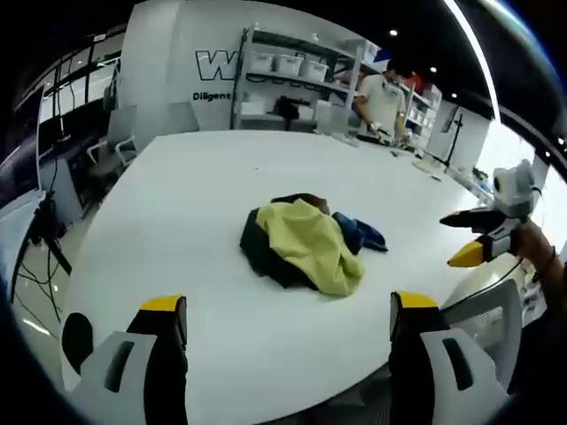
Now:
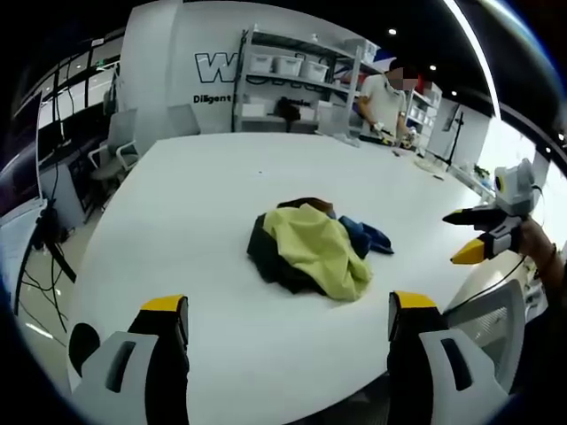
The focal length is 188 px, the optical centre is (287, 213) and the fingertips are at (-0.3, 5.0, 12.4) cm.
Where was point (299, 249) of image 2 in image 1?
[291, 243]
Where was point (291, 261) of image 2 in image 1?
[283, 255]
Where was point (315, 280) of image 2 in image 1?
[307, 274]
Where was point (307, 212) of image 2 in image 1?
[301, 208]
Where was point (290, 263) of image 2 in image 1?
[281, 256]
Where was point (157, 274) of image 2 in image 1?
[153, 270]
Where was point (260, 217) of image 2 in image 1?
[254, 211]
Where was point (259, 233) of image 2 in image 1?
[251, 227]
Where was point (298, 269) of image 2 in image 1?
[289, 263]
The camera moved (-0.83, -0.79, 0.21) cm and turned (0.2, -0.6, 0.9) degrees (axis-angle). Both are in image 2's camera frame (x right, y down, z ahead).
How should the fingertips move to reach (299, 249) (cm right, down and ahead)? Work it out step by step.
In image 1: (291, 243)
Lens distortion: small
With the camera's turn undone = (291, 243) rotated by (-0.2, 0.6, -0.9) degrees = (293, 244)
Shift in x = 293 − 299 = -6 px, too small to triangulate
Depth by eye ≈ 27.9 cm
Right of the camera = (x − centre x) × depth / focal length = (299 − 287) × 27.9 / 188 = 1.8 cm
Down from the camera = (y − centre y) × depth / focal length = (249 − 213) × 27.9 / 188 = 5.3 cm
From the fingertips = (right, down, depth) − fingertips = (1.8, 5.3, 27.9) − (-0.3, 5.0, 12.4) = (2.1, 0.3, 15.5) cm
Between the fingers? no
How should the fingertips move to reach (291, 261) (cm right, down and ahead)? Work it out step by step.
In image 1: (283, 255)
Lens distortion: small
With the camera's turn undone = (283, 255) rotated by (-0.2, 0.6, -0.9) degrees = (286, 256)
Shift in x = 286 − 291 = -5 px, too small to triangulate
Depth by eye ≈ 26.3 cm
Right of the camera ≈ 0.6 cm
Down from the camera ≈ 6.9 cm
From the fingertips = (right, down, depth) − fingertips = (0.6, 6.9, 26.3) − (-0.3, 5.0, 12.4) = (0.9, 1.9, 13.9) cm
Between the fingers? no
